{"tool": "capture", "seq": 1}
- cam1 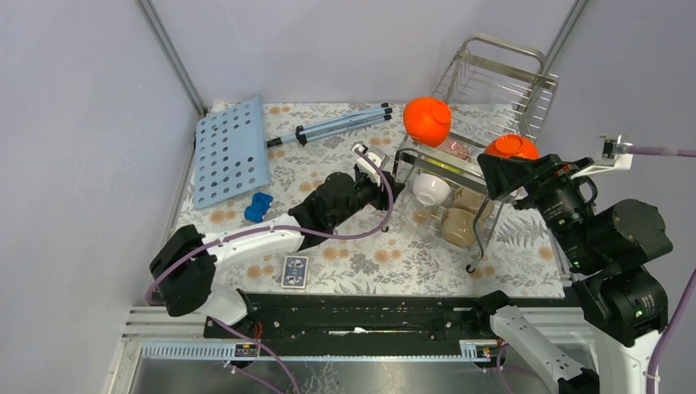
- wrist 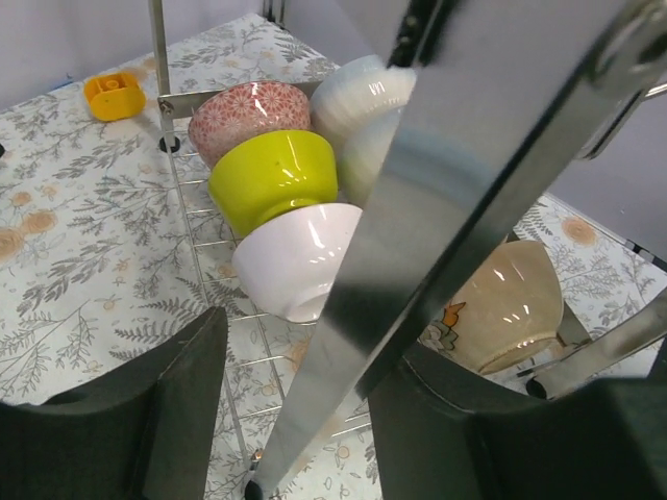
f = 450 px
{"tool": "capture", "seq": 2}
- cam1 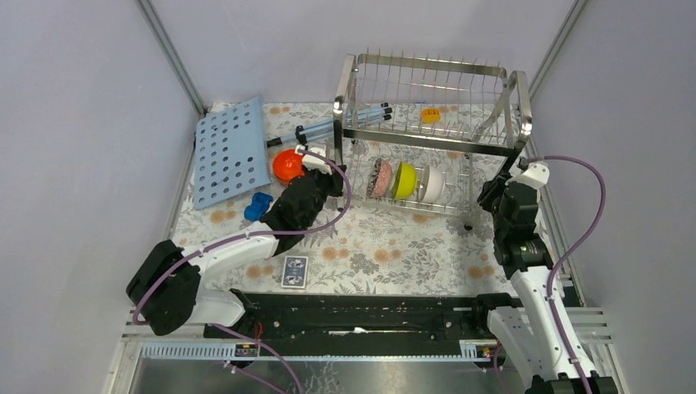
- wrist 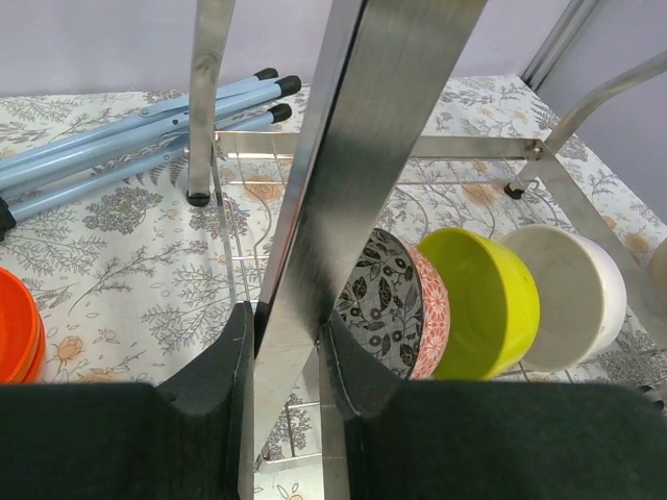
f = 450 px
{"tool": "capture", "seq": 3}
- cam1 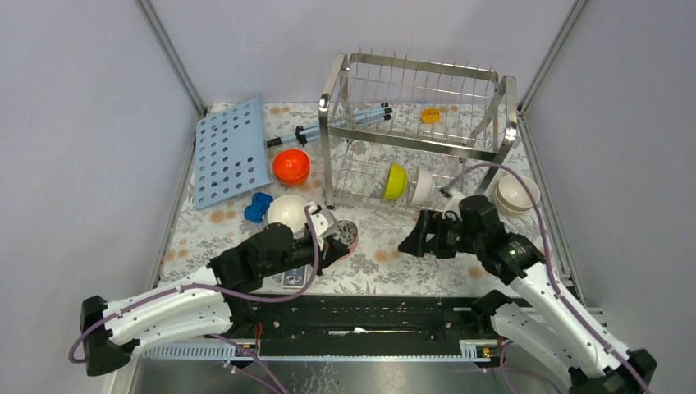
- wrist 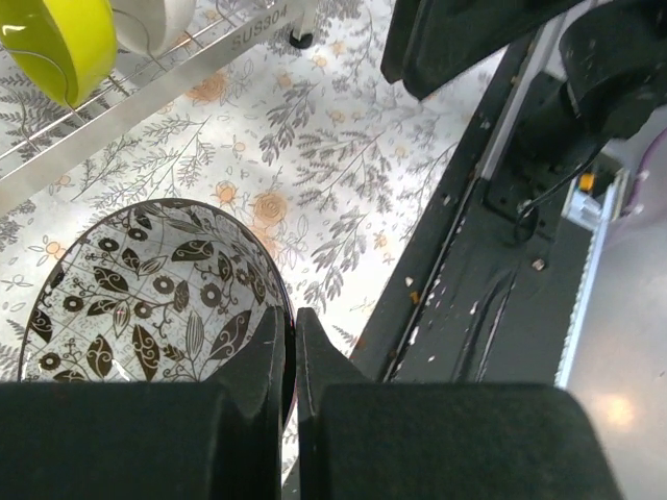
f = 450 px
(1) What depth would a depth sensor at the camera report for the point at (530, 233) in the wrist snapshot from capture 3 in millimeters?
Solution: 416
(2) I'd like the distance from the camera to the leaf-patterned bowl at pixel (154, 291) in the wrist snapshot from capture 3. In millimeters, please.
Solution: 196
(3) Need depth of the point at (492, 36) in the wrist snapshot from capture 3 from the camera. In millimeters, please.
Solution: 184
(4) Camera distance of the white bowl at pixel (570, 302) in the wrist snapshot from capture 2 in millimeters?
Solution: 315
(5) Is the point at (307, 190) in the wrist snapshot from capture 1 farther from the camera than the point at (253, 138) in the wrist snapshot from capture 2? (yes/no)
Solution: No.
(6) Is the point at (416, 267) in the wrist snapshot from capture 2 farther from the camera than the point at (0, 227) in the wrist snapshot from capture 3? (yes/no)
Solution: No.
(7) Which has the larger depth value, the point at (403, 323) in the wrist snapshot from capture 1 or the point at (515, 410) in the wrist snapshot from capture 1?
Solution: point at (403, 323) in the wrist snapshot from capture 1
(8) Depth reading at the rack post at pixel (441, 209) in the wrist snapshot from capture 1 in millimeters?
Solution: 62
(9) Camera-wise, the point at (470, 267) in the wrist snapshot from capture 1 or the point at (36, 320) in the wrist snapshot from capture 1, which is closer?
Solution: point at (470, 267) in the wrist snapshot from capture 1
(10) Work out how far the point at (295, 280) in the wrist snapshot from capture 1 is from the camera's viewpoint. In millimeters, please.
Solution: 309
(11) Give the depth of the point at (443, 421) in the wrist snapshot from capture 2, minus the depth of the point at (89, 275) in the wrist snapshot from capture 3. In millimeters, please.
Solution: -138
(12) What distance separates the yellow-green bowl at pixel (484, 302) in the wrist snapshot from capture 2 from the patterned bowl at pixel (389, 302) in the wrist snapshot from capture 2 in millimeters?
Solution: 64
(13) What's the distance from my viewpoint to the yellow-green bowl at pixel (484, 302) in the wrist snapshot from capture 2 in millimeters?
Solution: 286
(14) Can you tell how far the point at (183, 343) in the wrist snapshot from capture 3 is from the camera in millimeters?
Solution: 199
